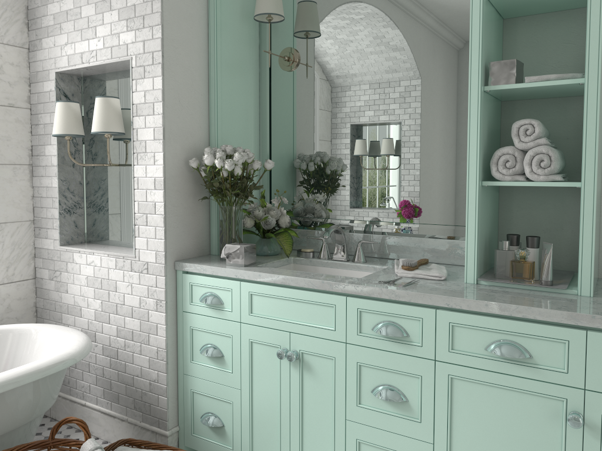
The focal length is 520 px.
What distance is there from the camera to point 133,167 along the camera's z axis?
114 inches

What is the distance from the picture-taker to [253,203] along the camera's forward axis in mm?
2892

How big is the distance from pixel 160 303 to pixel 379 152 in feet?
4.86

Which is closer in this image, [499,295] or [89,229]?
[499,295]

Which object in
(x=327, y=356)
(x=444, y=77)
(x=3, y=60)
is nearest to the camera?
(x=327, y=356)

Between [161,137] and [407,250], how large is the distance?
1.47 meters

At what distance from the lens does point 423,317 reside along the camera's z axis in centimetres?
213

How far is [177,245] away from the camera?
288 cm

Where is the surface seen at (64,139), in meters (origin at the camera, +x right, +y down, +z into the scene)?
(-1.49, -0.41, 3.30)

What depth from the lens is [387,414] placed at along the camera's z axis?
7.35 feet

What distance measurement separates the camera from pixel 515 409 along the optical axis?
1.97 metres

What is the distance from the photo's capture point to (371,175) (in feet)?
9.85

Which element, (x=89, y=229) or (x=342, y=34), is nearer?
(x=342, y=34)

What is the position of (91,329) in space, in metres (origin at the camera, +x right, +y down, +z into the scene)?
(-1.27, 0.77, 3.17)

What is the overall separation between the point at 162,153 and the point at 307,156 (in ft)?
2.95

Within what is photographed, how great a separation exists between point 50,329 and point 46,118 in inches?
52.2

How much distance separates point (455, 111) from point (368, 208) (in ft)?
2.36

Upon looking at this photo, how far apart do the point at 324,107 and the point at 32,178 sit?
1968mm

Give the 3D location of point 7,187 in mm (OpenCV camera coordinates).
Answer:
(-1848, -101, 3278)

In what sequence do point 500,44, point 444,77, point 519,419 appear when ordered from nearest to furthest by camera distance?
point 519,419 → point 500,44 → point 444,77

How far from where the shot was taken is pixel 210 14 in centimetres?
301

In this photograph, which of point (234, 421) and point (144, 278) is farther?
point (144, 278)

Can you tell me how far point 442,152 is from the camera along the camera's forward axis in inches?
109
